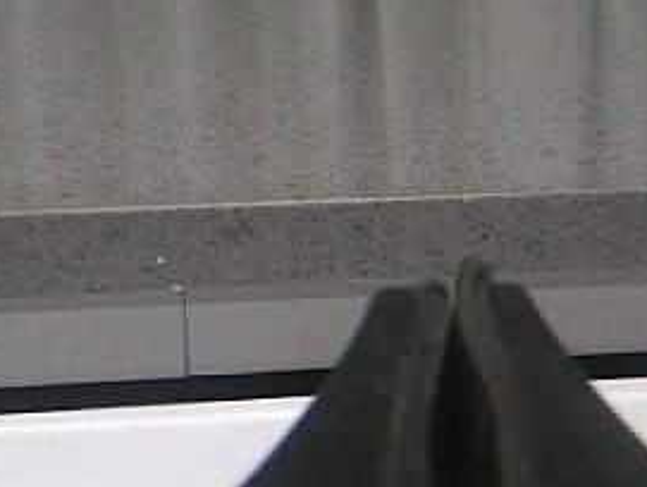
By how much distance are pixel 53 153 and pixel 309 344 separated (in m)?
0.164

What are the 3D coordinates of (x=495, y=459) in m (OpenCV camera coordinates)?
(0.013, 0.016, 0.088)

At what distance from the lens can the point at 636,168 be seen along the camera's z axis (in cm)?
54.3

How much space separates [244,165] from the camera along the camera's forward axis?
0.572 metres

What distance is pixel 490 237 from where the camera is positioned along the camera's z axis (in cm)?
52.5

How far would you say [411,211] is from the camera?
1.710 feet

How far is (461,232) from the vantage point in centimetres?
52.5

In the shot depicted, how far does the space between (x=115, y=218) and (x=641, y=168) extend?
241mm

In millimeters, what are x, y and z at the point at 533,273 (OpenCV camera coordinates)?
(96, 14, 533)

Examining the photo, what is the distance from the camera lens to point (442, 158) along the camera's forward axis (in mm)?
570

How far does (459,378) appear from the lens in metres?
0.111

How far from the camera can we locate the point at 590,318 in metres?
0.551

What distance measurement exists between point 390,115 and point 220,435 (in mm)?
205

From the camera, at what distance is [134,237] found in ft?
1.731

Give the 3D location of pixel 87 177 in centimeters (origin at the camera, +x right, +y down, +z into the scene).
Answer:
(-11.0, -3.2, 56.6)

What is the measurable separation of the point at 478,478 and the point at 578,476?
1.8 centimetres

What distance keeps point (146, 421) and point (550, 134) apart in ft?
0.793

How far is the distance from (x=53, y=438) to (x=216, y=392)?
0.074m
